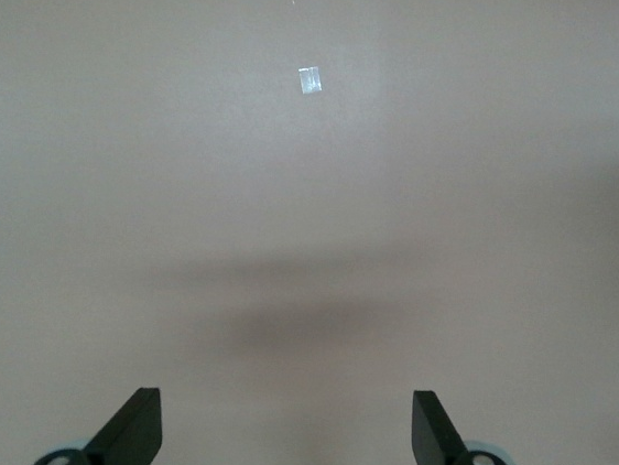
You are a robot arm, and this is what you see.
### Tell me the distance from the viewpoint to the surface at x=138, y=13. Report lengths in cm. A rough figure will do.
Close to 51 cm.

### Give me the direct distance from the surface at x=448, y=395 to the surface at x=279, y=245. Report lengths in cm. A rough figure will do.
roughly 32 cm

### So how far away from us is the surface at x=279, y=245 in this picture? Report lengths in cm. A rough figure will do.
Roughly 56 cm from the viewpoint.

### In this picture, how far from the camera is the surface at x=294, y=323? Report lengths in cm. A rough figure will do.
It's roughly 58 cm from the lens.

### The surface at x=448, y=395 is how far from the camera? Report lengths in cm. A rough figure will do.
Approximately 60 cm.

